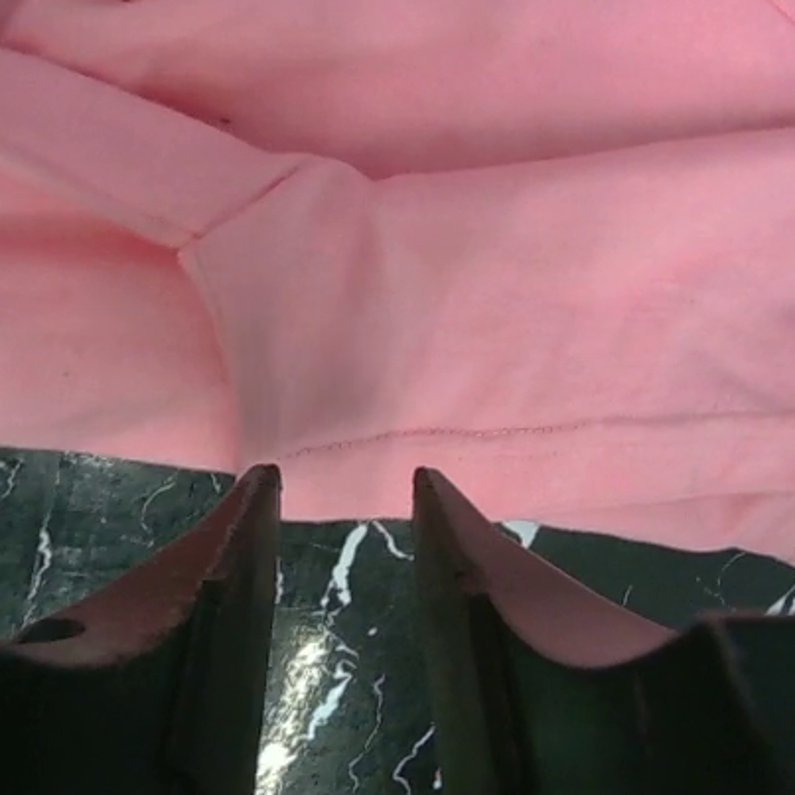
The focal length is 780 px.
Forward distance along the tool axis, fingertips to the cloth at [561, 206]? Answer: Around 5.7 cm to go.
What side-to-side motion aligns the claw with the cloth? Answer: Should be 4.8 cm right.
